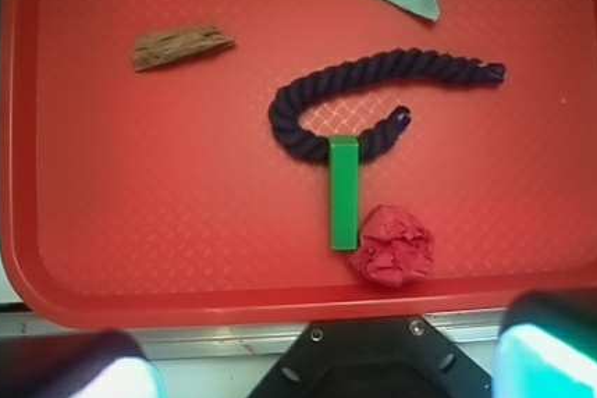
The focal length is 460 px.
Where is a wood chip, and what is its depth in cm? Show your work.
Position in the image: (181, 48)
Edge pixels: (133, 56), (223, 33)
Size in pixels = sqrt((223 - 133)^2 + (56 - 33)^2) = 93 px
Real size ≈ 5.9 cm
Depth = focal length * real size / size in pixels = 460 * 5.9 / 93 = 29.2 cm
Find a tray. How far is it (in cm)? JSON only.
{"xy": [81, 219], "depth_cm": 28.4}
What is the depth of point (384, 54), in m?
0.29
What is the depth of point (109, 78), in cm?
29.2
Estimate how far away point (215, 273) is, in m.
0.28
